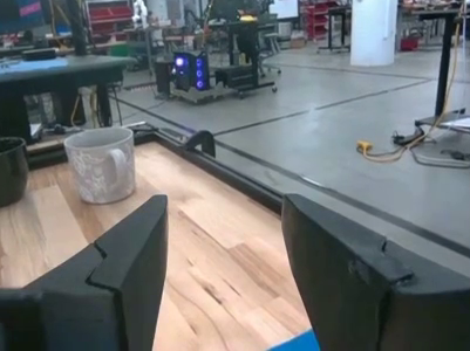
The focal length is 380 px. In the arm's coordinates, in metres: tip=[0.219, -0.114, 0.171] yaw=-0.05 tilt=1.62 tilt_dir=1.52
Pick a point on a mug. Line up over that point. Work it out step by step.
Mug: at (100, 150)
Spot straight below the gripper: below the picture
Error right in the picture ≈ -0.139 m
Error up in the picture ≈ 0.402 m
Picture right, in the arm's axes = (cos(yaw), sin(yaw)) = (cos(-0.05), sin(-0.05)) = (0.999, -0.050)
Picture up, in the arm's axes = (-sin(yaw), cos(yaw)) = (0.050, 0.999)
Move = error right * picture right + error up * picture up = -0.139 * (0.999, -0.050) + 0.402 * (0.050, 0.999) = (-0.119, 0.409) m
New position = tip + move = (0.219, -0.114) + (-0.119, 0.409) = (0.100, 0.295) m
Length of the move = sqrt((-0.119)^2 + 0.409^2) = 0.426 m
Lined up before moving (within 0.02 m)? 0.426 >= 0.02, so no
